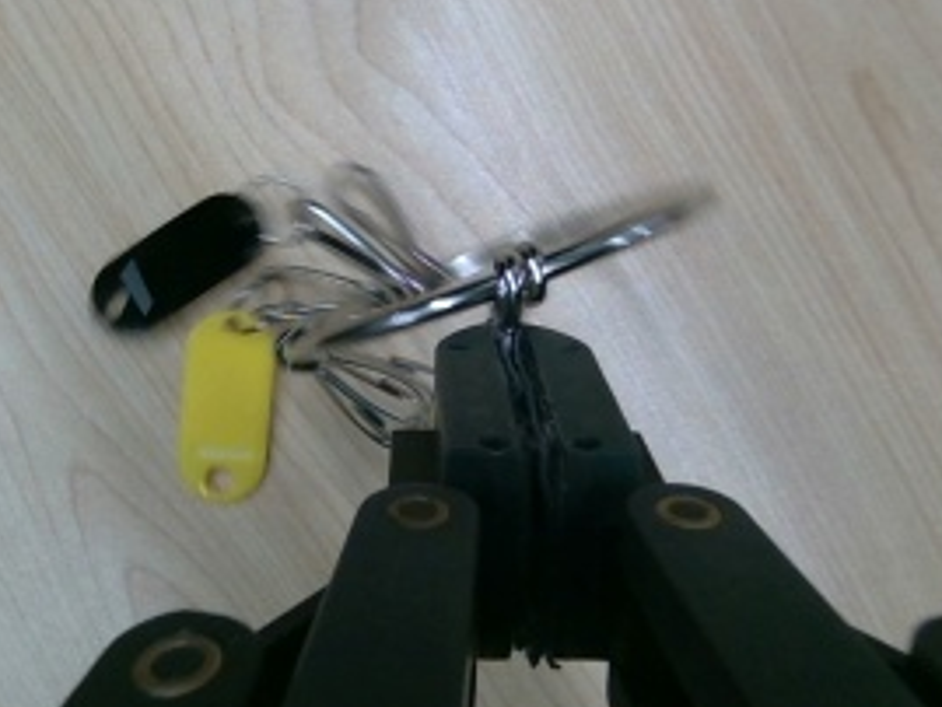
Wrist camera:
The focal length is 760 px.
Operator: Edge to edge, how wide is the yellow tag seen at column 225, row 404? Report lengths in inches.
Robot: about 0.9 inches
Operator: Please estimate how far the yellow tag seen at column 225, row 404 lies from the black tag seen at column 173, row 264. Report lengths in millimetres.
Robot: about 37 millimetres
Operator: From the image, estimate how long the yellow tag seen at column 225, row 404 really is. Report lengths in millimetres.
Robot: about 47 millimetres
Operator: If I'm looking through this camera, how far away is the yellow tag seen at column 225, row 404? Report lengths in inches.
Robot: about 7.3 inches
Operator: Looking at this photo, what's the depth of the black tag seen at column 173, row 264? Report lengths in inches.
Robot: about 7.4 inches
